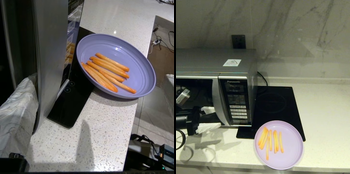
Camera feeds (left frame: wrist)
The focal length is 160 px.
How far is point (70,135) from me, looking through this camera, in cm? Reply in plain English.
The camera is separated from point (70,135) by 24.7cm.
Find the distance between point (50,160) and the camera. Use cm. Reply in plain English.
Point (50,160) appears at a camera distance of 21.6cm.
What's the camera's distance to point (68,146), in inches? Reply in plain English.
The estimated depth of point (68,146) from the camera is 9.2in.
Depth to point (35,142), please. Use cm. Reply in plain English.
From the lens, point (35,142) is about 22.6cm away.
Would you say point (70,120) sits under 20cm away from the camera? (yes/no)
No.
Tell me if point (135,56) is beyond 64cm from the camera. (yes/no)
No.
